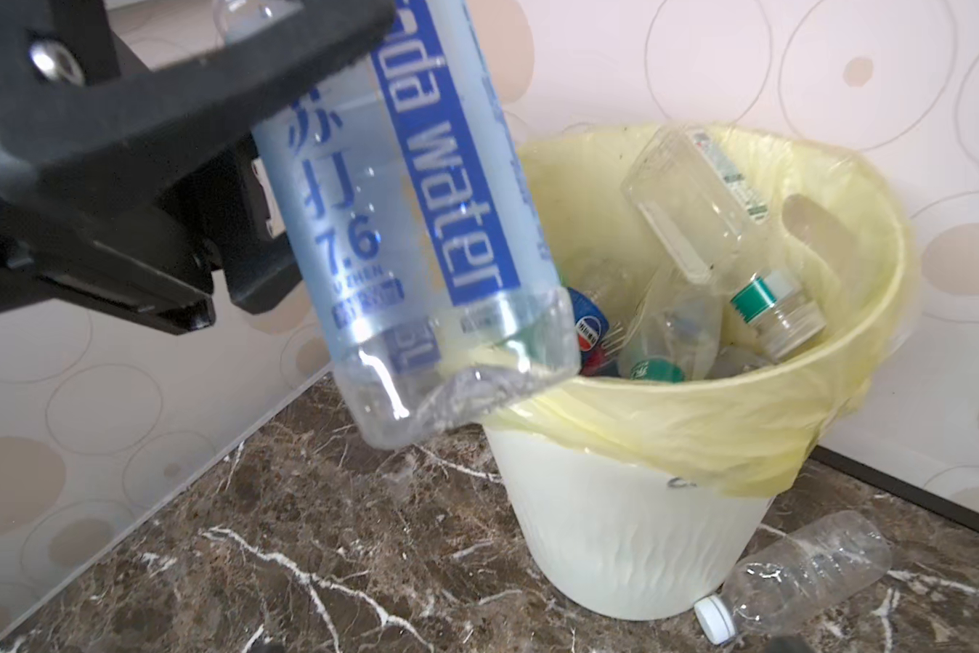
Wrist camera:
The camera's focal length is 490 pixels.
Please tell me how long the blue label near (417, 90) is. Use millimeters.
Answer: 61
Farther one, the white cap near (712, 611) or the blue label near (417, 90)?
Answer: white cap
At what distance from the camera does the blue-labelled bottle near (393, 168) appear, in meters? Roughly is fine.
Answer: 0.11
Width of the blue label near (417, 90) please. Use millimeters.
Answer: 16
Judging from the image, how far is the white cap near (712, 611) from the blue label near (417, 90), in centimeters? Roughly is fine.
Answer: 41
